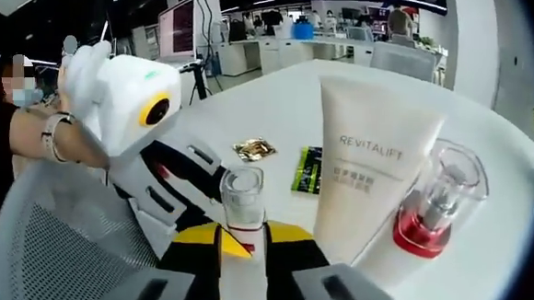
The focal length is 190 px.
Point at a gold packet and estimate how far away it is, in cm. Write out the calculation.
Location: (252, 150)
Endpoints: (238, 155), (269, 144)
Size in the image = sqrt((269 - 238)^2 + (155 - 144)^2) = 33 px
Physical size ≈ 6.2 cm
Distance = focal length * physical size / size in the image = 190 * 6.2 / 33 = 35.7 cm
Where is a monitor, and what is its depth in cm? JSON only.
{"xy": [177, 21], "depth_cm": 61.4}
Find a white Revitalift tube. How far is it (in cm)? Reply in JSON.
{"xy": [379, 136], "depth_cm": 6.9}
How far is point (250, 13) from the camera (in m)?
4.540
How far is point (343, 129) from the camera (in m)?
0.081
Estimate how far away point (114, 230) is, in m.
0.224
